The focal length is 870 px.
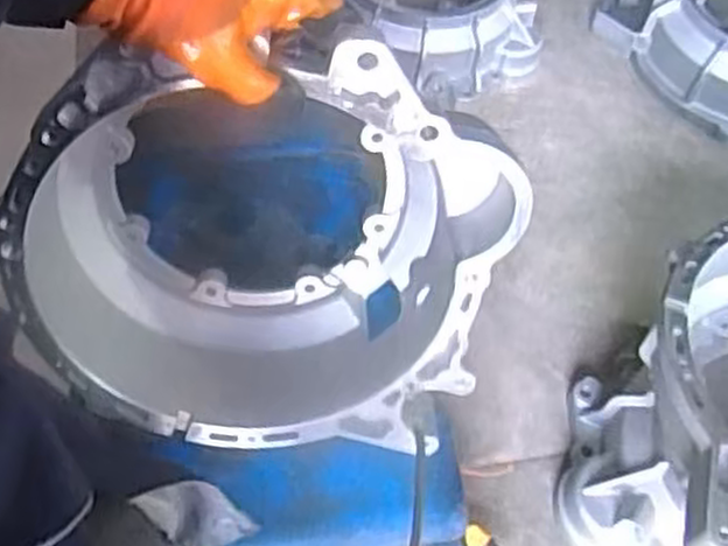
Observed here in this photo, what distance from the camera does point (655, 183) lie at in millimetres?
1151

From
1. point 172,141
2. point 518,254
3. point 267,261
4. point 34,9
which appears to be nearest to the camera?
point 34,9

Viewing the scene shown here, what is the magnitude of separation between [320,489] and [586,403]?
38.4 centimetres

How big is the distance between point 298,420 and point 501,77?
0.713m

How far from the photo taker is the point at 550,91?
124.7 cm

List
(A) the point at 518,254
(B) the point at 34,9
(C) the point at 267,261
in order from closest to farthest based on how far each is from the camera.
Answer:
(B) the point at 34,9 < (C) the point at 267,261 < (A) the point at 518,254

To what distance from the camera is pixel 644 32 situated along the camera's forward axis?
122.4cm

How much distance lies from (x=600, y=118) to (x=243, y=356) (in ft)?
2.355

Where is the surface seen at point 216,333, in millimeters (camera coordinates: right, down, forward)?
(-123, 48, 728)

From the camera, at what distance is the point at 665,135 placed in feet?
3.907

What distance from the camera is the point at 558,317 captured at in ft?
3.433

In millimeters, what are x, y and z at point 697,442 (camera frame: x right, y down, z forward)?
(252, 125, 726)

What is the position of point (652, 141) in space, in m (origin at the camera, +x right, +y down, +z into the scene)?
(0.380, -0.179, 1.187)

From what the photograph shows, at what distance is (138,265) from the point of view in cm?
69.9

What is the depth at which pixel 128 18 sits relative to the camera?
0.443 metres

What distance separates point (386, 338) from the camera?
2.285 ft

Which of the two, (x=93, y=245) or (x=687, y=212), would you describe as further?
(x=687, y=212)

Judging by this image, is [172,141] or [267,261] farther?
[172,141]

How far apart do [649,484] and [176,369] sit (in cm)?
44.3

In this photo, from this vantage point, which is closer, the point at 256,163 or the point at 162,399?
the point at 162,399

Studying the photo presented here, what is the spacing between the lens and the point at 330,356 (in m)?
0.711

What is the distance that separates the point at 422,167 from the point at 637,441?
1.252 ft

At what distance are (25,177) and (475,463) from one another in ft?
1.892
